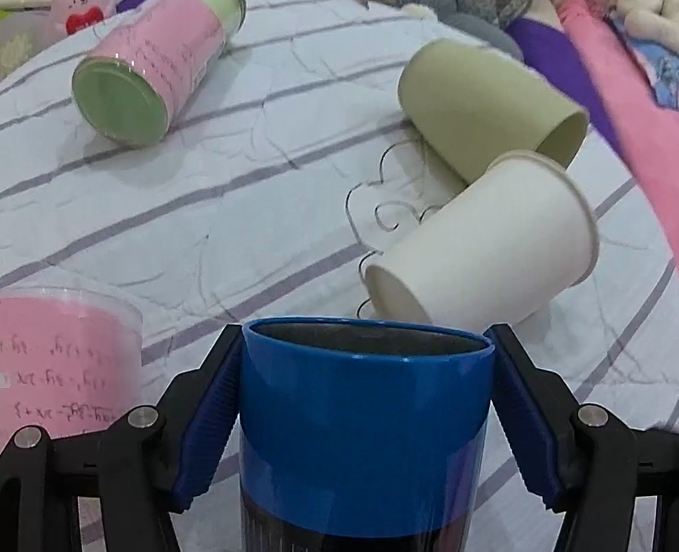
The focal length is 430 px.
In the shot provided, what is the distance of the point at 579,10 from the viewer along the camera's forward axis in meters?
0.827

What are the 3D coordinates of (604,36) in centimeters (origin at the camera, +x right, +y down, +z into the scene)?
(66.0, -57.5, 78.0)

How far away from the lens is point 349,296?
0.201 metres

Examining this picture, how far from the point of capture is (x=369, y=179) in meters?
0.238

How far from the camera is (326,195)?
0.229 meters

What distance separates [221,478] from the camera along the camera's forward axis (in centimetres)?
15.3

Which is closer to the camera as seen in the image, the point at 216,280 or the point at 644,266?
the point at 216,280

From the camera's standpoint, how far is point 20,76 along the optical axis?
0.247 m

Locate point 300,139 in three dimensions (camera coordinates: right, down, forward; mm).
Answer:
(-24, -82, 247)

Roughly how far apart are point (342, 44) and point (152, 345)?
0.270m

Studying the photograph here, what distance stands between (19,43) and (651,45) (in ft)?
4.959

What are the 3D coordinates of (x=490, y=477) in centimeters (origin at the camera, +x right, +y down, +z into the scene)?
(6.3, 9.0, 16.2)

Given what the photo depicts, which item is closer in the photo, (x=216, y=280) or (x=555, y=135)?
(x=216, y=280)

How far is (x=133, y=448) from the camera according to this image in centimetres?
7.1

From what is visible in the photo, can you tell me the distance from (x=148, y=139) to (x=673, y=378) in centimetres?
34.3

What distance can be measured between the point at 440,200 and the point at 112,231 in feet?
0.596

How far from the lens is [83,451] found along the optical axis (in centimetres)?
7.3

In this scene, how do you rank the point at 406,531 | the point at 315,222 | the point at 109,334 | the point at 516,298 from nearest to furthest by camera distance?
1. the point at 406,531
2. the point at 109,334
3. the point at 516,298
4. the point at 315,222

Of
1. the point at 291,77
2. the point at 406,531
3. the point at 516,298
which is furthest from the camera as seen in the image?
the point at 291,77

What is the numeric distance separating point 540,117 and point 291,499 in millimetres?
196

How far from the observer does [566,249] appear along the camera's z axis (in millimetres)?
156

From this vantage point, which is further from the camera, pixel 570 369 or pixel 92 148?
pixel 92 148

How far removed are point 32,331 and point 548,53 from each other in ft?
2.838
